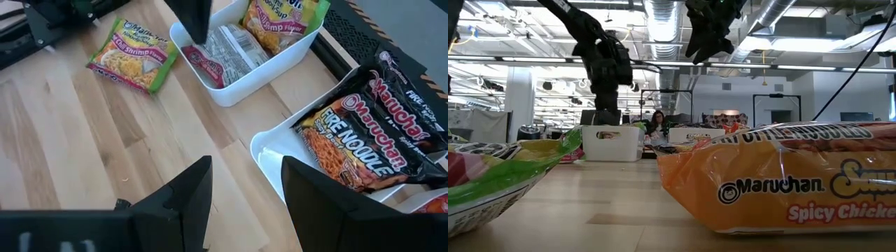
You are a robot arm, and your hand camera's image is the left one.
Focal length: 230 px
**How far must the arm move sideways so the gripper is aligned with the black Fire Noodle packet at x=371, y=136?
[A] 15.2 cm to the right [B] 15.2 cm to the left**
[A] 15.2 cm to the right

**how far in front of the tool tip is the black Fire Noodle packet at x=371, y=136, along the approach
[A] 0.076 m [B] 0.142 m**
[B] 0.142 m

